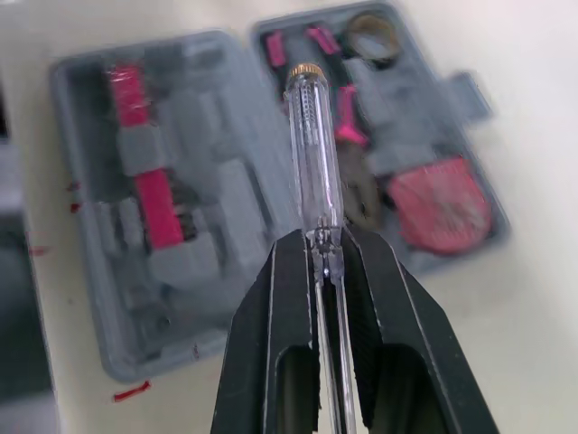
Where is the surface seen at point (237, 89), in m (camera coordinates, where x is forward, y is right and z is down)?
(0.229, -0.034, -0.083)

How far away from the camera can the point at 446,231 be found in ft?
0.700

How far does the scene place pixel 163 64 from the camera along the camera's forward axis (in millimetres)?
226

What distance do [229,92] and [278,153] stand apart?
0.053 m

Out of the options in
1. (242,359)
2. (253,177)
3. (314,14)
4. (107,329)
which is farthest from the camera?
(314,14)

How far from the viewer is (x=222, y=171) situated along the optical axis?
0.697 feet

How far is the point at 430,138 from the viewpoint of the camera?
23.7 cm

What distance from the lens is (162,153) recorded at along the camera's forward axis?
0.206 meters

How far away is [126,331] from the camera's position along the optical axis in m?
0.182

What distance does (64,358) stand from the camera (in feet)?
0.598

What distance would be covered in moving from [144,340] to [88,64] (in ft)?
0.549

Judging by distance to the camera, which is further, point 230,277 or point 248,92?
point 248,92

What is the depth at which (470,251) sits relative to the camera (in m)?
0.212

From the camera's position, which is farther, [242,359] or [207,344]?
[207,344]

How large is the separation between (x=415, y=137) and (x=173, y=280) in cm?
17.7

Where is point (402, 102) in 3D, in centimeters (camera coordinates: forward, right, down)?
(24.1, 7.7, -7.9)

